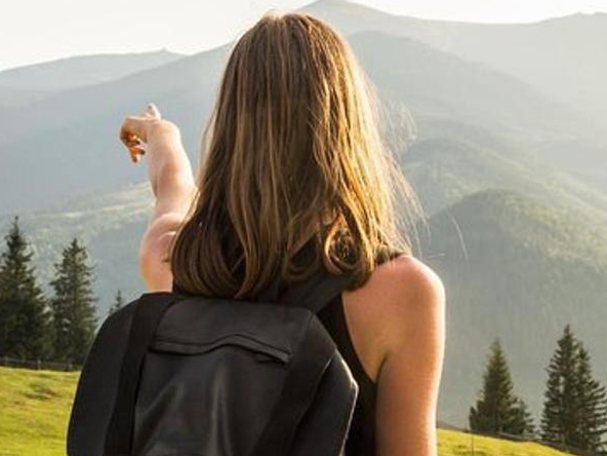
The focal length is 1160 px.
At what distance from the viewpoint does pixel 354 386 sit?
350 cm

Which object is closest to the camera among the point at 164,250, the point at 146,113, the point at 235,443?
the point at 235,443

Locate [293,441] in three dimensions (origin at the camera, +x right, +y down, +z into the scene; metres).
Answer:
(-0.03, 0.62, 3.42)

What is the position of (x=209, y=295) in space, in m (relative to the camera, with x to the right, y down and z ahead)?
(-0.31, 0.22, 3.86)

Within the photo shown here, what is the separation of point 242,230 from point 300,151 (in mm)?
340

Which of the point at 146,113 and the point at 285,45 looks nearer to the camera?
the point at 285,45

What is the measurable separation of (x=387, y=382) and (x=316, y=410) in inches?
14.0

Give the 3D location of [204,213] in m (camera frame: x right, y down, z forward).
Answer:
(-0.35, -0.05, 4.06)

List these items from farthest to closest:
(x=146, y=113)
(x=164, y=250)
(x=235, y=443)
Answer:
(x=146, y=113)
(x=164, y=250)
(x=235, y=443)

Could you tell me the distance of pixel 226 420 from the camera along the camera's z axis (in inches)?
136

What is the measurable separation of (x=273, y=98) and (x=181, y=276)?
681 millimetres

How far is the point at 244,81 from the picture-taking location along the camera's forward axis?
4.01 m

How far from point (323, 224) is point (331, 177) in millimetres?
178

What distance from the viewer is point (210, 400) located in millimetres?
3493

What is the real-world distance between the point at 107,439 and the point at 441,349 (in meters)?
1.10

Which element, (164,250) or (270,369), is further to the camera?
(164,250)

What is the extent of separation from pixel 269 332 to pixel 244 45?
1108 millimetres

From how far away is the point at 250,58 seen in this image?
403 centimetres

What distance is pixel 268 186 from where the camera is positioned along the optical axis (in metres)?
3.87

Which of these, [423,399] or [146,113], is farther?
[146,113]

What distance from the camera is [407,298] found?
3707mm

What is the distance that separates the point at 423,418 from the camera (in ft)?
12.4

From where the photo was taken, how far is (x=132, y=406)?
362 cm
